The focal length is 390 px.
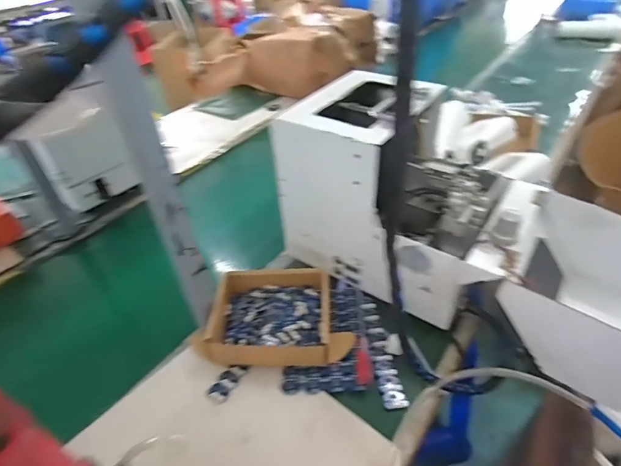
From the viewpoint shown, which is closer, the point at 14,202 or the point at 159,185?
the point at 159,185

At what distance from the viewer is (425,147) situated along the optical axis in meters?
0.646

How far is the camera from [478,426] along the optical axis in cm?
115.3

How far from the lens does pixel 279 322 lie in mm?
559

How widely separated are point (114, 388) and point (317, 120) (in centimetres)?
105.1

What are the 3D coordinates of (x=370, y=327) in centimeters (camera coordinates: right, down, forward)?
(8.8, 13.9, 57.5)

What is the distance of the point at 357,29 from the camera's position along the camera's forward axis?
4.081 ft

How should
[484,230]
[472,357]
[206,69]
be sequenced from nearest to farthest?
[484,230] < [472,357] < [206,69]

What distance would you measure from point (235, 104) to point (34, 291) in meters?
0.876

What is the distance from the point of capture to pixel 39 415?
3.085ft

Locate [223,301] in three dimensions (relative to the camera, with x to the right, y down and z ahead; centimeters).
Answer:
(-13.2, 10.3, 58.5)

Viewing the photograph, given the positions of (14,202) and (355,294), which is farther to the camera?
(14,202)

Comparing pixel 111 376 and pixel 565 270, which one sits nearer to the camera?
pixel 565 270

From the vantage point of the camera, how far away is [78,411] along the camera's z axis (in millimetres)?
1049

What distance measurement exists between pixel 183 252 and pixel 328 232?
0.738ft

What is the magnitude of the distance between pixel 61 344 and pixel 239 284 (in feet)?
2.425

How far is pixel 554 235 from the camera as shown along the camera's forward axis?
589mm

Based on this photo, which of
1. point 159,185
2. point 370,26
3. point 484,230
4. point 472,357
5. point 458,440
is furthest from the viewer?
point 370,26

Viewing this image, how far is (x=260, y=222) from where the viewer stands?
4.159 feet

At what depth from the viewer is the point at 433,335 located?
587mm

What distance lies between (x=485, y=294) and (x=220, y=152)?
31.03 inches

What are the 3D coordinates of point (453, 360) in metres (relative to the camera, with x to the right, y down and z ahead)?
(0.200, 0.179, 0.550)

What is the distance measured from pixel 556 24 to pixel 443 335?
5.354 ft
